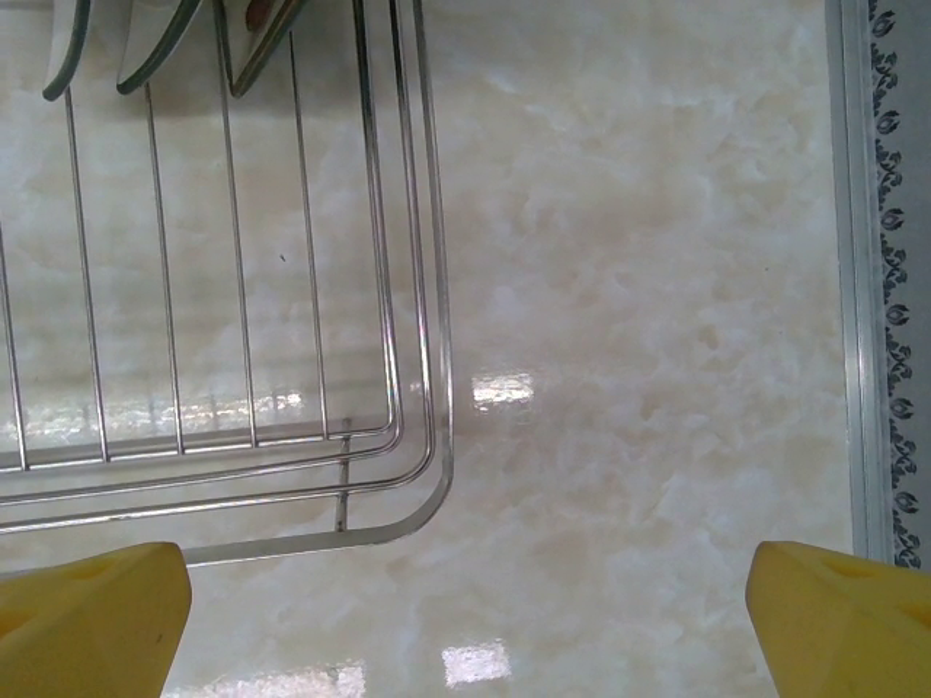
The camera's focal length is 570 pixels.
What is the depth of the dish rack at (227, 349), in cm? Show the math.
True size ≈ 21.7 cm
Edges: (226, 87), (226, 560)
Apparent size = 560 - 87 = 473 px
Distance = focal length * true size / apparent size = 570 * 21.7 / 473 = 26.2 cm
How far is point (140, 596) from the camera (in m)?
0.081
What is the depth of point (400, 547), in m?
0.275
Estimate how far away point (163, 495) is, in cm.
25.8
